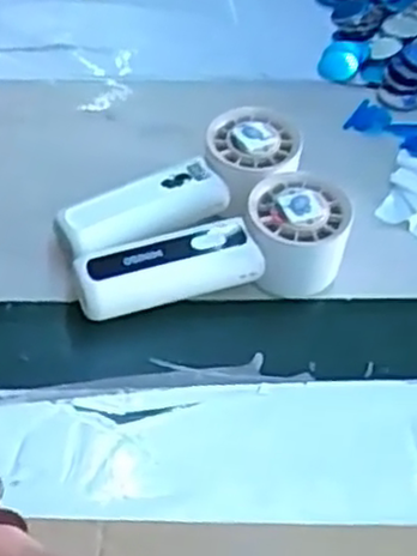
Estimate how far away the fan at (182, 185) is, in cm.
50.9
